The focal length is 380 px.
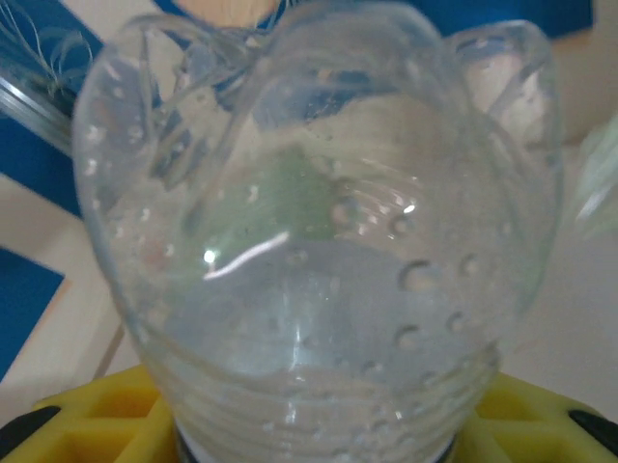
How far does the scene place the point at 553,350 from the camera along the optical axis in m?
0.340

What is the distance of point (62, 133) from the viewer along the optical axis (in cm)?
70.7

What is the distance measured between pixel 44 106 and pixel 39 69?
8.4cm

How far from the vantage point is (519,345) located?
1.171ft

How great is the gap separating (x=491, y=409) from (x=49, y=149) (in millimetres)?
842

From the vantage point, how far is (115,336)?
2.501 feet

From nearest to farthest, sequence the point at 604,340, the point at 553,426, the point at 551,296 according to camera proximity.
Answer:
the point at 553,426, the point at 604,340, the point at 551,296

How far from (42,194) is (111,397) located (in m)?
0.778

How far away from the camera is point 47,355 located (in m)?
0.684

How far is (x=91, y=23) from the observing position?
500 mm

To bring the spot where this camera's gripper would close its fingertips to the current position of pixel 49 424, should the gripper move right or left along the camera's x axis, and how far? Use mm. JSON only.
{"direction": "left", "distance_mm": 42}

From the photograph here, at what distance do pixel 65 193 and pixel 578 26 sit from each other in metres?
0.820

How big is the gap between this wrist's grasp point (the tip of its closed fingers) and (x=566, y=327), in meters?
0.348

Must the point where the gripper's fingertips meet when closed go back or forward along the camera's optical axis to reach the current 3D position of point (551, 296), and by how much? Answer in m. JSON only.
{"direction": "forward", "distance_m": 0.270}

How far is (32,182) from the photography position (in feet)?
2.238

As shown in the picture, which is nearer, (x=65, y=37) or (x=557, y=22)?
(x=557, y=22)

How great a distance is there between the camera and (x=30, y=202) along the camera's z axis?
2.223 feet

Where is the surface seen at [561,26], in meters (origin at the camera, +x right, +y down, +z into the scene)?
(0.237, -0.191, 0.350)

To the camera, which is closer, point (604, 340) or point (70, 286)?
point (604, 340)

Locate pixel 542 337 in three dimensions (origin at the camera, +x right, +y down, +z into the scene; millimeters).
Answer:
(219, 99, 350)

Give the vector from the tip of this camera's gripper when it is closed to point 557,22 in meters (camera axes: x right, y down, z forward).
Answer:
(0.231, -0.228, 0.255)

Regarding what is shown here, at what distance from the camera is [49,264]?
0.696 meters

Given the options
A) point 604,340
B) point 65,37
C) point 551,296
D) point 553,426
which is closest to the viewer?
point 553,426

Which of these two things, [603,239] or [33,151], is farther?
[33,151]

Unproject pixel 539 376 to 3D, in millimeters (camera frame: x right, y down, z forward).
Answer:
(207, 130, 335)

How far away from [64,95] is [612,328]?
825 millimetres

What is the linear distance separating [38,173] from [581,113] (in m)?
0.845
